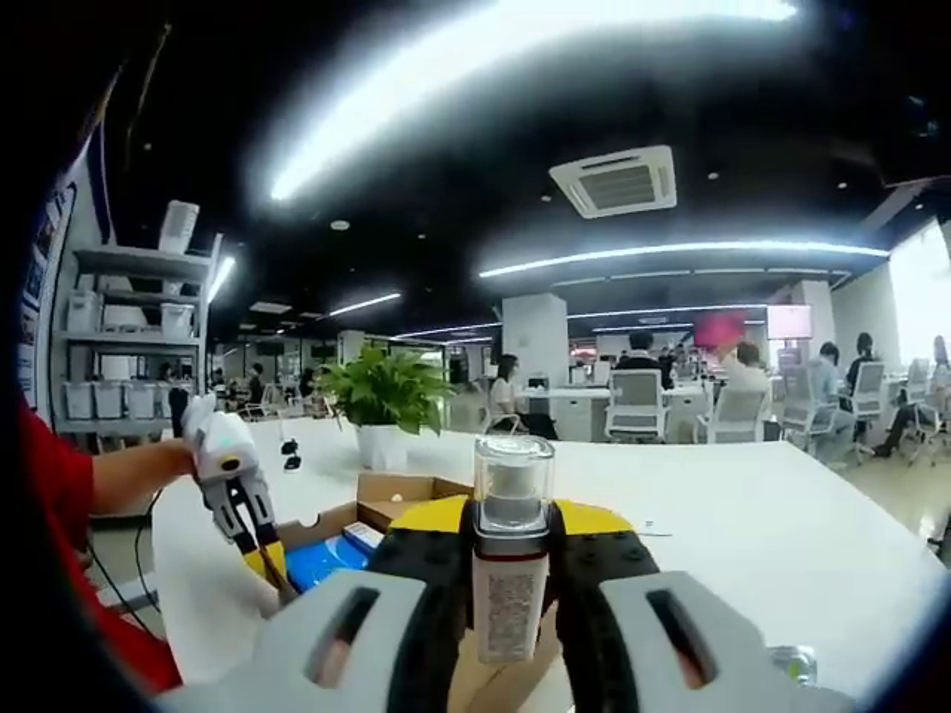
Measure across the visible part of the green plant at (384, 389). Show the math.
Real size ≈ 18.7 cm
Edge pixels: (380, 424), (390, 353)
Apparent size = √((390 − 380)² + (424 − 353)²) = 72 px
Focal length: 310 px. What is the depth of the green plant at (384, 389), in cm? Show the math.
Distance from the camera = focal length × real size / apparent size = 310 × 18.7 / 72 = 80.5 cm
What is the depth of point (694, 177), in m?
1.938
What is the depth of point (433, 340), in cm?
486.8
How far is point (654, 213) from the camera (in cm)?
259.9
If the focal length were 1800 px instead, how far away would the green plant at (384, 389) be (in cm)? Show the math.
Distance from the camera = focal length × real size / apparent size = 1800 × 18.7 / 72 = 467.5 cm
